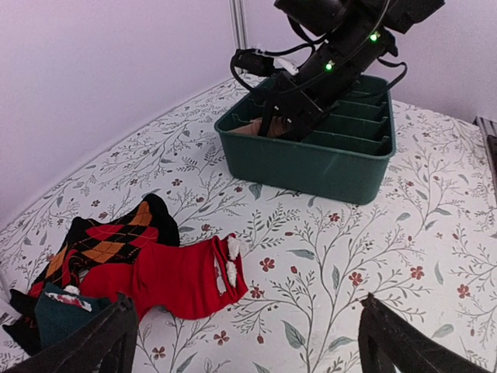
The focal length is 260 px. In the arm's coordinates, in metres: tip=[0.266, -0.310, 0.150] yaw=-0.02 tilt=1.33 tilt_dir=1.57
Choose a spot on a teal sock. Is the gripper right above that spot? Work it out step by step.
Teal sock: at (62, 311)
Where the gripper would land: below the image
Offset right in the image ≈ -0.193 m
Offset up in the image ≈ 0.032 m
Image right, in the arm's axes = (cos(yaw), sin(yaw)) = (cos(-0.02), sin(-0.02)) = (1.000, -0.020)
Image up, in the arm's axes = (-sin(yaw), cos(yaw)) = (0.020, 1.000)
Move = offset right × image right + offset up × image up = -0.193 × (1.000, -0.020) + 0.032 × (0.020, 1.000) = (-0.192, 0.036) m
New position = tip + move = (0.266, -0.310) + (-0.192, 0.036) = (0.074, -0.274) m
Distance to move = √((-0.192)² + 0.036²) = 0.195 m
Lined up (within 0.02 m)? 0.195 ≥ 0.02, so no
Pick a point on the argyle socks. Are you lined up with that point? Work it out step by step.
Argyle socks: at (109, 241)
Where the gripper would land: below the image
Offset right in the image ≈ -0.189 m
Offset up in the image ≈ 0.147 m
Image right, in the arm's axes = (cos(yaw), sin(yaw)) = (cos(-0.02), sin(-0.02)) = (1.000, -0.020)
Image up, in the arm's axes = (-sin(yaw), cos(yaw)) = (0.020, 1.000)
Move = offset right × image right + offset up × image up = -0.189 × (1.000, -0.020) + 0.147 × (0.020, 1.000) = (-0.186, 0.151) m
New position = tip + move = (0.266, -0.310) + (-0.186, 0.151) = (0.080, -0.159) m
Distance to move = √((-0.186)² + 0.151²) = 0.240 m
Lined up (within 0.02 m)? 0.240 ≥ 0.02, so no
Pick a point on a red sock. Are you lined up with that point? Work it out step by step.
Red sock: at (178, 276)
Where the gripper would land: below the image
Offset right in the image ≈ -0.084 m
Offset up in the image ≈ 0.099 m
Image right, in the arm's axes = (cos(yaw), sin(yaw)) = (cos(-0.02), sin(-0.02)) = (1.000, -0.020)
Image up, in the arm's axes = (-sin(yaw), cos(yaw)) = (0.020, 1.000)
Move = offset right × image right + offset up × image up = -0.084 × (1.000, -0.020) + 0.099 × (0.020, 1.000) = (-0.082, 0.101) m
New position = tip + move = (0.266, -0.310) + (-0.082, 0.101) = (0.184, -0.209) m
Distance to move = √((-0.082)² + 0.101²) = 0.130 m
Lined up (within 0.02 m)? 0.130 ≥ 0.02, so no
